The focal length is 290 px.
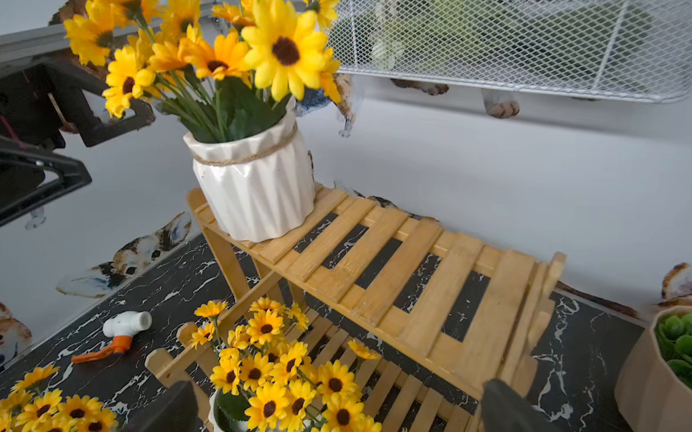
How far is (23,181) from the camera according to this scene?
19.4 cm

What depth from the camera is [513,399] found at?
0.261ft

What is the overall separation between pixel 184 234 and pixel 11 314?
0.335m

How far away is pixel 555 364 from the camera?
0.418 m

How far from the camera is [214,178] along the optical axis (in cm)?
21.6

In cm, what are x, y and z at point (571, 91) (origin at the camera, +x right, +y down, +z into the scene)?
(21.6, -11.1, 29.1)

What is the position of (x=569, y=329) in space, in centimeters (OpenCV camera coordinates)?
(34.4, 16.4, 45.5)

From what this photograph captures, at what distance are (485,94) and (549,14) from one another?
180 millimetres

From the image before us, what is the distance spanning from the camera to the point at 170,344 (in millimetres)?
492

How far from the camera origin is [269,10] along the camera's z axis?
128 mm

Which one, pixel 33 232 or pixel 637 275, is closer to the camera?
pixel 637 275

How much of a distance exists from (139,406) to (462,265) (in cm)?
50.1

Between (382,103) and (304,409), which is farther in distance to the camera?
(382,103)

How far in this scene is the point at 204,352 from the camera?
34.5cm

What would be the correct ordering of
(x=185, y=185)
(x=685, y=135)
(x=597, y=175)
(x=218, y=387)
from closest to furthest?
(x=218, y=387) → (x=685, y=135) → (x=597, y=175) → (x=185, y=185)

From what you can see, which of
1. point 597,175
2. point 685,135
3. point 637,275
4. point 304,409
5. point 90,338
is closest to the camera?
point 304,409

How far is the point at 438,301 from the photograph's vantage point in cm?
18.3

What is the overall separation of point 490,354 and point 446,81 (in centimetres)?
30.1

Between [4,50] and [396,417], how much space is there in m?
0.739

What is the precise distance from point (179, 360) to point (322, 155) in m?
0.537

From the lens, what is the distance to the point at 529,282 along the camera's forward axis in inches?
7.50

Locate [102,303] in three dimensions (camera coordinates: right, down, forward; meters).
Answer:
(-0.492, 0.166, 0.573)

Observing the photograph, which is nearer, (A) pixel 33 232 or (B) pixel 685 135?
(B) pixel 685 135
